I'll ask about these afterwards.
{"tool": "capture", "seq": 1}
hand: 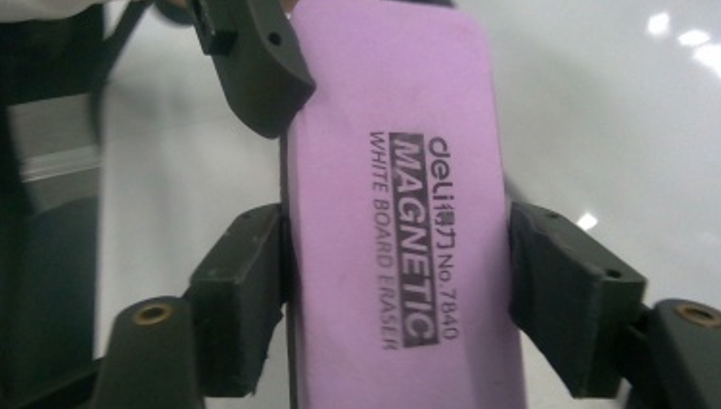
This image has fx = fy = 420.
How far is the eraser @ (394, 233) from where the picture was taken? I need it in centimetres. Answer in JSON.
{"answer_cm": 9.1}
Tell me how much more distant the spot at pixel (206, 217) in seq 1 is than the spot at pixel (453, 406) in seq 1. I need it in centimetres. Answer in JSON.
{"answer_cm": 13.5}
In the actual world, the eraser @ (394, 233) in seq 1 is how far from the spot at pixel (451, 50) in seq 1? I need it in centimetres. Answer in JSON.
{"answer_cm": 4.6}
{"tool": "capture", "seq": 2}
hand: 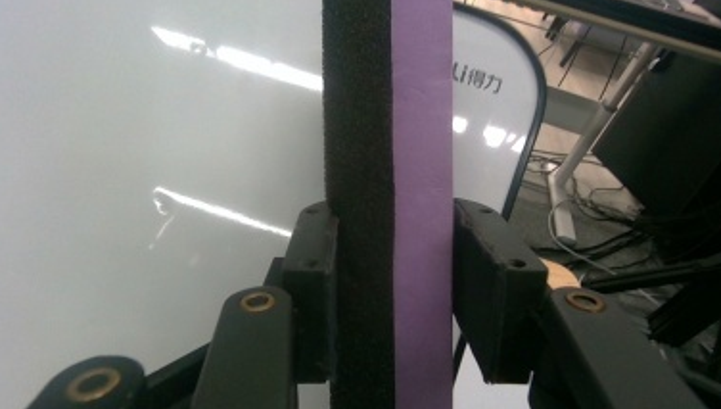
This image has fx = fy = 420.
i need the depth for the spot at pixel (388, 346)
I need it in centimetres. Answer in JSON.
{"answer_cm": 9.6}
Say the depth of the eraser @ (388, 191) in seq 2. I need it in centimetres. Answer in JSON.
{"answer_cm": 9.5}
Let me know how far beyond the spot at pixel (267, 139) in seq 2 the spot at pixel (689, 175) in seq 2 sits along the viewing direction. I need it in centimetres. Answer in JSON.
{"answer_cm": 128.6}
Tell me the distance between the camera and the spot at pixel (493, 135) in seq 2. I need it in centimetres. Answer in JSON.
{"answer_cm": 14.6}
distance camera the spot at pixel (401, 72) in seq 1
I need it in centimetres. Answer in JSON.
{"answer_cm": 9.7}
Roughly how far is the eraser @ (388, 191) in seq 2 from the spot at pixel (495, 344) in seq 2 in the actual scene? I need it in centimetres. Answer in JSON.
{"answer_cm": 3.9}
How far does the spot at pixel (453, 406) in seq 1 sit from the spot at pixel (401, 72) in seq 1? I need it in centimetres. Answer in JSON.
{"answer_cm": 7.5}
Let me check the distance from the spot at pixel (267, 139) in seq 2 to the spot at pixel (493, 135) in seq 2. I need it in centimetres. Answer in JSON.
{"answer_cm": 8.6}
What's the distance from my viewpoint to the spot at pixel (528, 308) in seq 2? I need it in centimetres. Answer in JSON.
{"answer_cm": 7.6}
